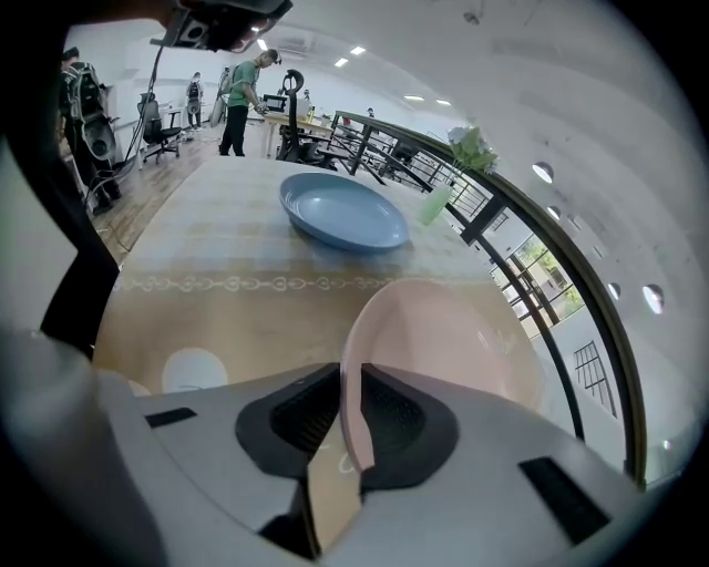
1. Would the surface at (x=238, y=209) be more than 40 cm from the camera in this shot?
no
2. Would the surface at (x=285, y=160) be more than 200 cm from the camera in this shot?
no
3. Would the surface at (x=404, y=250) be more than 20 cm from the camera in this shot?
yes
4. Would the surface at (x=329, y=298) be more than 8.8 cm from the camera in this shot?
yes
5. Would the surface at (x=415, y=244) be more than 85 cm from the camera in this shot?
no
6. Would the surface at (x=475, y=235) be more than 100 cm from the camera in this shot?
no
